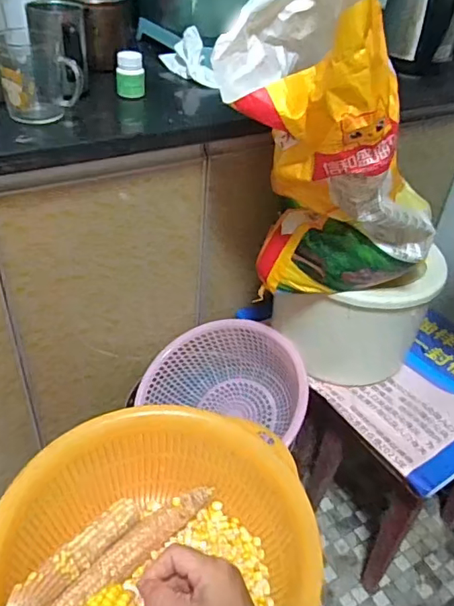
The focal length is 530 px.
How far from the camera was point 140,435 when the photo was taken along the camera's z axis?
0.627 metres

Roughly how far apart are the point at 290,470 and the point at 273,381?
0.443 metres

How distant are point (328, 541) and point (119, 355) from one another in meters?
0.601

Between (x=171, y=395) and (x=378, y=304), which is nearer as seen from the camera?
(x=378, y=304)

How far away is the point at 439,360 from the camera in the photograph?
1.037m

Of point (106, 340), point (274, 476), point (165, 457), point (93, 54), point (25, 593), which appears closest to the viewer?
point (25, 593)

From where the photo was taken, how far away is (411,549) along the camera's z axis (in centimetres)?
114.5

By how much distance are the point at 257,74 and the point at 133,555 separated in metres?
0.609

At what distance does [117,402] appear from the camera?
108.1 cm

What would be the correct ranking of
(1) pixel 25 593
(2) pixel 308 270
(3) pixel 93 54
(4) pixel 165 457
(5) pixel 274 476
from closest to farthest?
(1) pixel 25 593 < (5) pixel 274 476 < (4) pixel 165 457 < (2) pixel 308 270 < (3) pixel 93 54

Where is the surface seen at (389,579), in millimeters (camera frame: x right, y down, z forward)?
(332, 564, 1089)

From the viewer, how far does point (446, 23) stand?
35.79 inches

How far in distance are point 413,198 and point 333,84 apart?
0.315m

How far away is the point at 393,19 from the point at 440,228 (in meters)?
0.603

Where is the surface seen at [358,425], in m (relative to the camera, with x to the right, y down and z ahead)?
(0.224, 0.207, 0.894)

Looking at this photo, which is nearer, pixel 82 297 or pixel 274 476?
pixel 274 476

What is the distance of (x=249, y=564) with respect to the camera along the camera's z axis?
0.574 metres

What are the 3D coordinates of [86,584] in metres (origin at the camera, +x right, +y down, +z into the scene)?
(-0.134, 0.268, 0.512)

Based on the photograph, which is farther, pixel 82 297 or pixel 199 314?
pixel 199 314

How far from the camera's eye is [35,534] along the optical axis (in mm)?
553

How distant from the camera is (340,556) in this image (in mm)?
1121

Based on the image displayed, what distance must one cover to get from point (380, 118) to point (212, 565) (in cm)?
46.4

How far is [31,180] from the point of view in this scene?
28.76 inches
